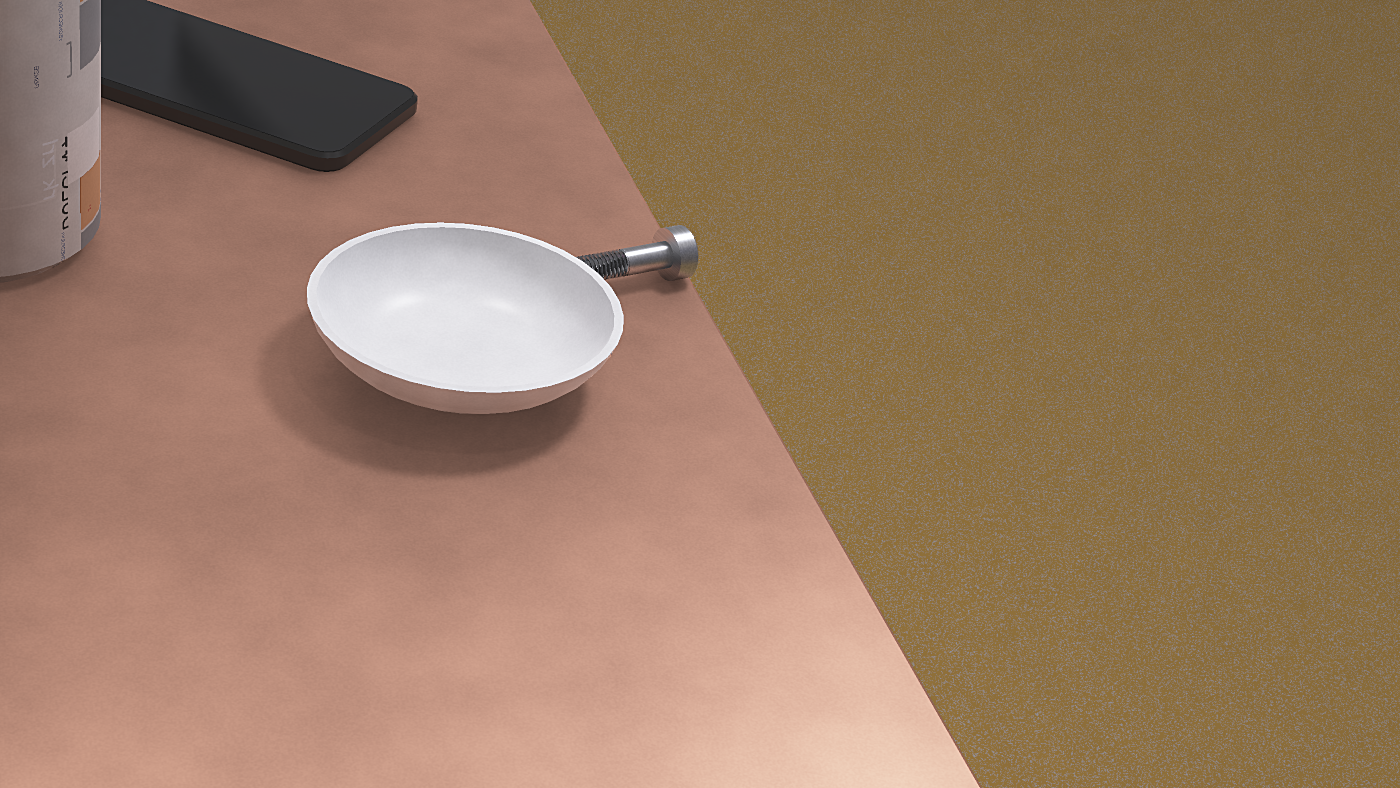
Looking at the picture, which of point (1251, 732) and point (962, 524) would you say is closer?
point (1251, 732)

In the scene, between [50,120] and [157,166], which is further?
[157,166]

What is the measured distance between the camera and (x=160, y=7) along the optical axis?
83.1cm

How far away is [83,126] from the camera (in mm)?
654

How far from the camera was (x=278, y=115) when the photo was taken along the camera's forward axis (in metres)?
0.771

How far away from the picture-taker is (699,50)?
9.292ft

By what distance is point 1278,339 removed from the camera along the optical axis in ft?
7.935

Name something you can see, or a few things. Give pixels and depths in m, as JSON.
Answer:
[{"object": "bowl", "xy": [464, 316], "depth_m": 0.685}, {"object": "phone", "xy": [245, 86], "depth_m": 0.786}]

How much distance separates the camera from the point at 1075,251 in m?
2.520

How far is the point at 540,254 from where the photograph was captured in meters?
0.692

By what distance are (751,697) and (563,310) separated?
0.178 metres

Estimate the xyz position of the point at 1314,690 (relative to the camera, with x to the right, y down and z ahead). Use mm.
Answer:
(561, 270, 1883)

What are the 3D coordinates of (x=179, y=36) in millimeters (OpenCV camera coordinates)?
(-205, -141, 813)

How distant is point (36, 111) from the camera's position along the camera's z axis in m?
0.633

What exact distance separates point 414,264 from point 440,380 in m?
0.055

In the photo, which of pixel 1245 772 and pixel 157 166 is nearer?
pixel 157 166

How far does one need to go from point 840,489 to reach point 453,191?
1295mm

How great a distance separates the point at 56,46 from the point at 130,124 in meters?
0.139
